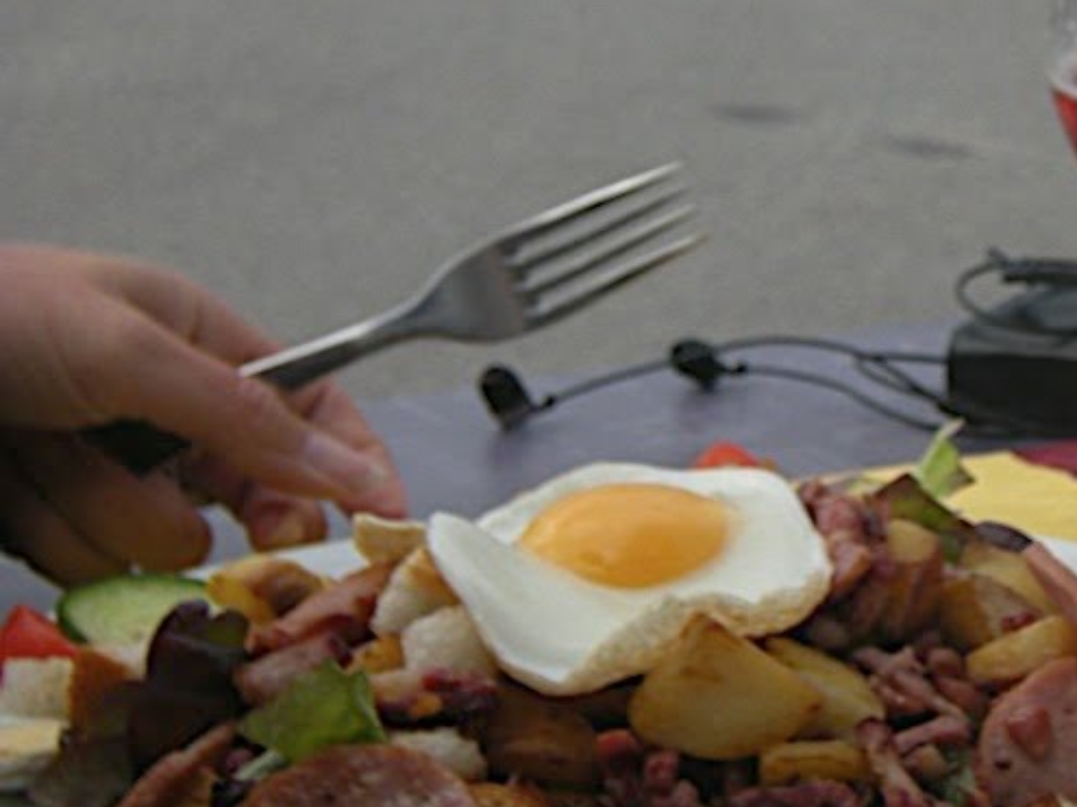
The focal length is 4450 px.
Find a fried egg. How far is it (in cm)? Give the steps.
Pixel: (627, 566)
Edge pixels: (453, 588), (823, 544)
Size in pixels = √((823 − 453)² + (588 − 544)²) = 373 px
Physical size ≈ 6.9 cm
Distance = focal length × physical size ÷ size in pixels = 4450 × 6.9 ÷ 373 = 82.3 cm
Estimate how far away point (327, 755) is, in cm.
76.1
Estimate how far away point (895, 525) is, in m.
0.852
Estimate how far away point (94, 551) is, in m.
1.049
